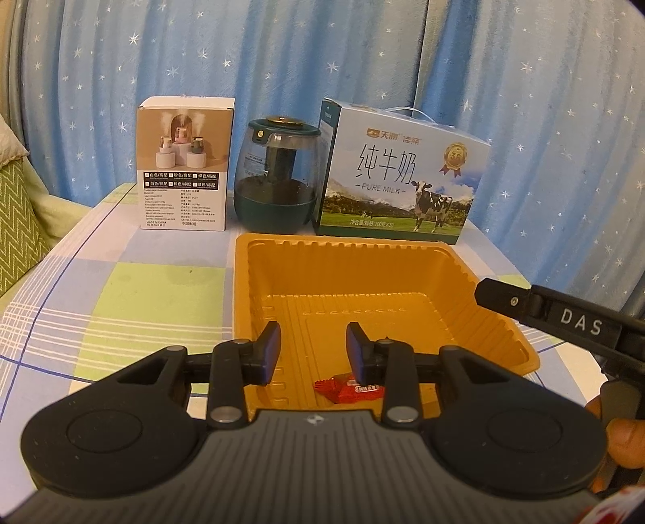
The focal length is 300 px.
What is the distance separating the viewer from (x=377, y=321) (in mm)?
330

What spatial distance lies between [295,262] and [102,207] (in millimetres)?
380

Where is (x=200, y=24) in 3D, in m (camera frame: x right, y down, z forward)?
(-0.276, -0.559, 0.530)

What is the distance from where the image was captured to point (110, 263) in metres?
0.325

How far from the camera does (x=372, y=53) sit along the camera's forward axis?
19.12 inches

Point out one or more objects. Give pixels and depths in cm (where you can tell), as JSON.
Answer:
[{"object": "red wrapped candy", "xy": [347, 390], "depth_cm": 22.3}, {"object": "orange plastic tray", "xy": [503, 321]}, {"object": "white humidifier box", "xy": [184, 169], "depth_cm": 37.1}, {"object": "dark green glass humidifier", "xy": [278, 177]}, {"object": "pure milk carton", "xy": [399, 181], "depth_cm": 44.0}]

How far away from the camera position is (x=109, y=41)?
0.556 metres

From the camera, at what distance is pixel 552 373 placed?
286 millimetres

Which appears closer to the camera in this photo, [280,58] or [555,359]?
[555,359]

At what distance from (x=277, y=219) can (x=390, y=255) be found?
0.166 metres

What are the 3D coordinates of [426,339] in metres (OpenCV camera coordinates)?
(0.128, 0.096, 0.318)

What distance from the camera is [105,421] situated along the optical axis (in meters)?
0.047

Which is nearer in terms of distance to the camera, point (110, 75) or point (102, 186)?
point (110, 75)

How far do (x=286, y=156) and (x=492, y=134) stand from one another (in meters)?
0.524

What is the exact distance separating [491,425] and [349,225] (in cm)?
42.5

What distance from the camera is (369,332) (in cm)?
31.5

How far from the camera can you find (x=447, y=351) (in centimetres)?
9.0

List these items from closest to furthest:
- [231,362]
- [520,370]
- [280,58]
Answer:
[231,362], [520,370], [280,58]
